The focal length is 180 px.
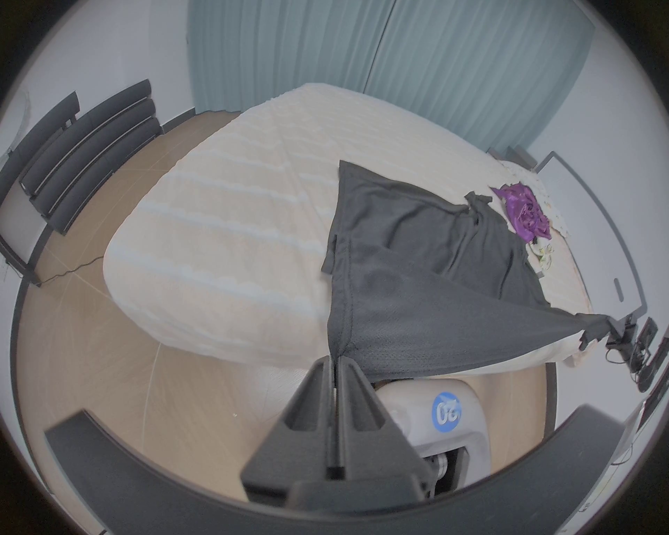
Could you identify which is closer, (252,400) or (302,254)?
(302,254)

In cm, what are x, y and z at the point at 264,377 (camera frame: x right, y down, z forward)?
(-21.1, 33.8, 48.7)

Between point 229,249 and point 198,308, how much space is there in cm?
7.6

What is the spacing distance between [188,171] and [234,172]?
85mm

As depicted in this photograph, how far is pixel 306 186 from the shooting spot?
10.99 inches

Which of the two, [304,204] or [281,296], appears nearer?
[281,296]

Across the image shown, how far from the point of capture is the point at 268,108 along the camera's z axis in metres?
0.431

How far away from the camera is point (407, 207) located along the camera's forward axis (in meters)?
0.298

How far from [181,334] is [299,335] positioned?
6.90 inches

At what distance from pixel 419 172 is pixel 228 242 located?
1.503 feet

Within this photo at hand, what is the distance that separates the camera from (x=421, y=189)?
1.126ft

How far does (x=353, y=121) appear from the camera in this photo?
19.91 inches

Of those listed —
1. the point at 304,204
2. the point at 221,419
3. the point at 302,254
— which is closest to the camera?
the point at 302,254

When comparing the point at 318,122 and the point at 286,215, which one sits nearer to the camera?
the point at 286,215

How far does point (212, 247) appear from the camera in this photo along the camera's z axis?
7.53 inches

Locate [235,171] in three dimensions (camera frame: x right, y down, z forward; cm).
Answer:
(-16.6, -16.3, 26.2)

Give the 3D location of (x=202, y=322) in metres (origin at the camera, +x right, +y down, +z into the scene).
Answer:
(-0.148, 0.062, 0.173)

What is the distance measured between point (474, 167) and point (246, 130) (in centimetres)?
91.0

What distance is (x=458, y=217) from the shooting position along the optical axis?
0.333 metres

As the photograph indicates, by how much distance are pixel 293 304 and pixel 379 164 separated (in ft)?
1.179

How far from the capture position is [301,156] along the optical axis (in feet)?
1.056

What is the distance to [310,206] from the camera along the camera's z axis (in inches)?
10.00

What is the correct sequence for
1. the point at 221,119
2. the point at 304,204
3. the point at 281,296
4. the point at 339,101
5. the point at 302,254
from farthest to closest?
the point at 221,119 → the point at 339,101 → the point at 304,204 → the point at 302,254 → the point at 281,296
